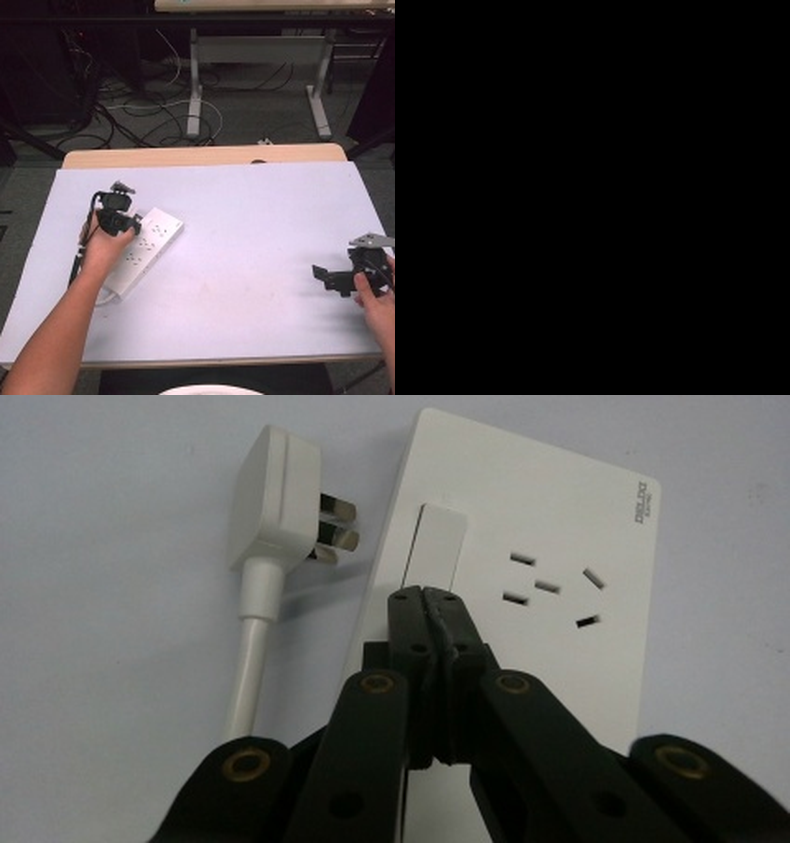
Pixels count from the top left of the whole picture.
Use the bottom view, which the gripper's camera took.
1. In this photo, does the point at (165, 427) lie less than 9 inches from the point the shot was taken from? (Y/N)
Y
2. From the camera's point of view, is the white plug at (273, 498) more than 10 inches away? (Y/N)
N
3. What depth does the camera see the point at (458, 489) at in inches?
Approx. 4.9 inches
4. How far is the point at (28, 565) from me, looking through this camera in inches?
Approx. 5.0 inches
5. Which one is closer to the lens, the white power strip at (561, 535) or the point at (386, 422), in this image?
The white power strip at (561, 535)
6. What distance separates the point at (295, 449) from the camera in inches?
Approx. 4.4 inches
